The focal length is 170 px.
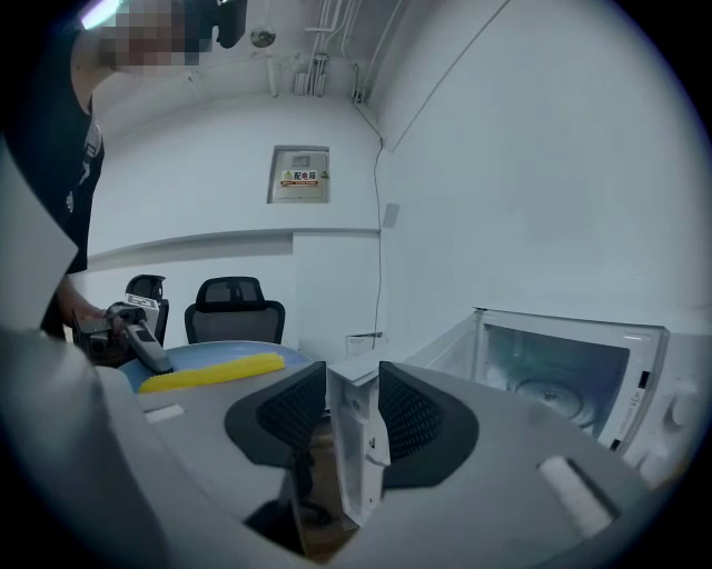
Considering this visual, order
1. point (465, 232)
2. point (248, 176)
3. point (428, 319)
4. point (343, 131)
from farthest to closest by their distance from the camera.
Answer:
point (343, 131) > point (248, 176) > point (428, 319) > point (465, 232)

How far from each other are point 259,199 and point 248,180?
210mm

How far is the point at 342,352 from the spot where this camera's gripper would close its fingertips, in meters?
1.214

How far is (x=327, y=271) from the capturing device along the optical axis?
4.005 ft

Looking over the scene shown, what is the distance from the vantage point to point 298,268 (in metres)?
1.186

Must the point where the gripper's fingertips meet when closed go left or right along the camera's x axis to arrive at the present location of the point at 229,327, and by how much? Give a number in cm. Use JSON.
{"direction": "left", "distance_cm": 63.2}

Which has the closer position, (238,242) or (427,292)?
(427,292)

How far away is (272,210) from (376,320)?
1.148 meters

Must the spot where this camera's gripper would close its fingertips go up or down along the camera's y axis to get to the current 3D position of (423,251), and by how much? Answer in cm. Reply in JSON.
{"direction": "up", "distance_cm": 23.0}

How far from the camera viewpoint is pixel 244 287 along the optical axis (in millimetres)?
763

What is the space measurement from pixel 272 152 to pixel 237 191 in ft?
1.440

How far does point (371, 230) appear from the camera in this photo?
50.35 inches

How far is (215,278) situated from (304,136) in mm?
1372

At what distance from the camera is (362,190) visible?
1265mm

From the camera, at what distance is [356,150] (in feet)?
4.185

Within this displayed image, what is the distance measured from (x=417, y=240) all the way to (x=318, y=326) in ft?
2.935

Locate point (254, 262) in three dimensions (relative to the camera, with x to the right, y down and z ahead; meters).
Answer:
(-0.774, -0.148, 1.186)

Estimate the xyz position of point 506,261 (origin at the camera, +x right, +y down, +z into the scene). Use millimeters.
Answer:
(520, -69, 458)

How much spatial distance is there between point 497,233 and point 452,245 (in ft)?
0.783

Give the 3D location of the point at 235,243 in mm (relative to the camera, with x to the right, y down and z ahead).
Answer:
(-941, -301, 1153)

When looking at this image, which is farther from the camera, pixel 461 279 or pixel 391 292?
pixel 391 292

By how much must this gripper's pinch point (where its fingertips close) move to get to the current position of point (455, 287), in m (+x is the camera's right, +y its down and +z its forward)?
(0.472, -0.028, 0.602)

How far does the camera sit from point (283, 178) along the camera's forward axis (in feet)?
3.811

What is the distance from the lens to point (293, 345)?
1.181m

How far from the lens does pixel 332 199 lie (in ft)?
3.995

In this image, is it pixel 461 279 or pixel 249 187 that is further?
pixel 249 187

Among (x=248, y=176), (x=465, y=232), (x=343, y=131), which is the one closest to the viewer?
(x=465, y=232)
